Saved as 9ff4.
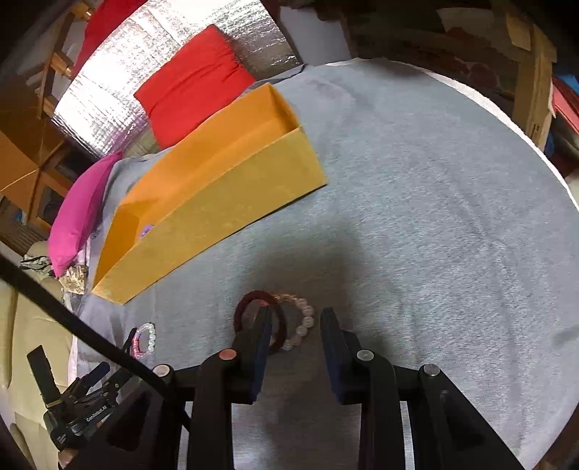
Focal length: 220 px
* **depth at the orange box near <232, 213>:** 19.1 cm
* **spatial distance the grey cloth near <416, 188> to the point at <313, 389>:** 16.7 cm
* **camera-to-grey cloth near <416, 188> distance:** 15.3 cm
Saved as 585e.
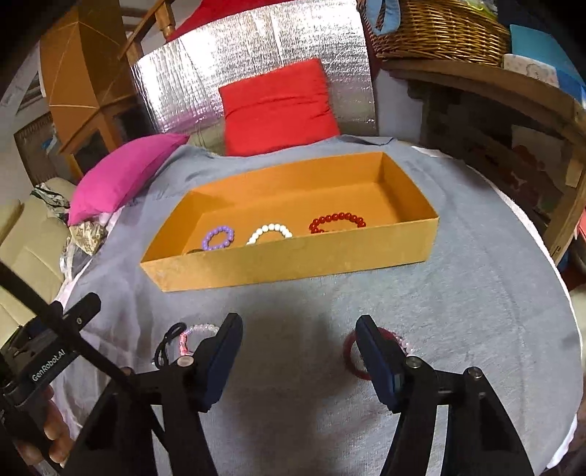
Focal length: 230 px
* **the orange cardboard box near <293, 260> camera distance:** 23.3 cm
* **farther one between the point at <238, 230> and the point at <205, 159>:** The point at <205, 159>
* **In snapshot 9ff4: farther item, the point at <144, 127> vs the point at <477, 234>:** The point at <144, 127>
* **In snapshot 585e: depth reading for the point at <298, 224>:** 32.9 cm
